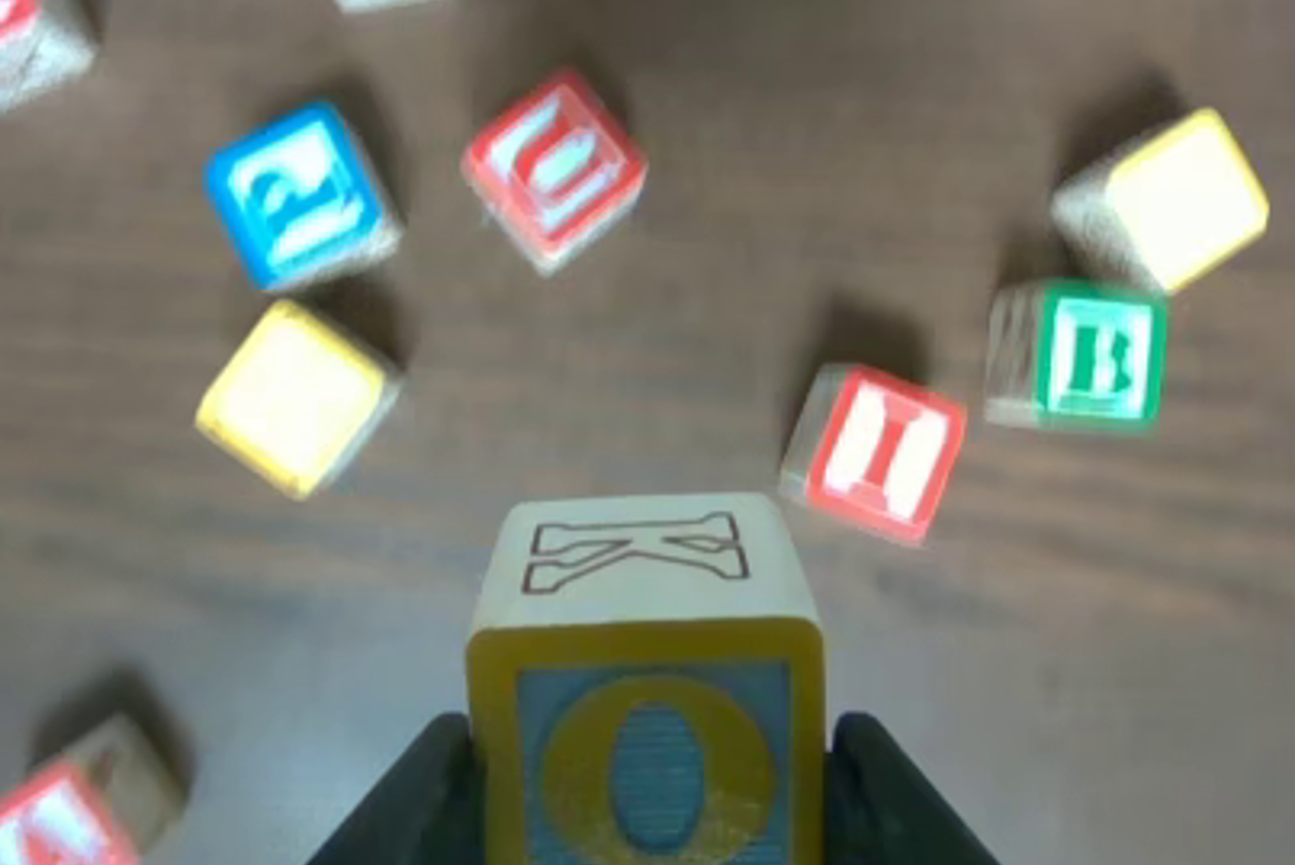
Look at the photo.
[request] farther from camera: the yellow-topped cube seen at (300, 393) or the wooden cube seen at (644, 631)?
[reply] The yellow-topped cube.
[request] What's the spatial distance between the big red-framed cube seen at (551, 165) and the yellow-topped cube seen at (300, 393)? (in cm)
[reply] 7.4 cm.
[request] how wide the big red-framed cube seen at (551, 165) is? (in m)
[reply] 0.034 m.
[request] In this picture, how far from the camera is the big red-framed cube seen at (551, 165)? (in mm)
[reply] 230 mm.
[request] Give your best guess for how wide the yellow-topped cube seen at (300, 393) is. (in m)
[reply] 0.033 m.
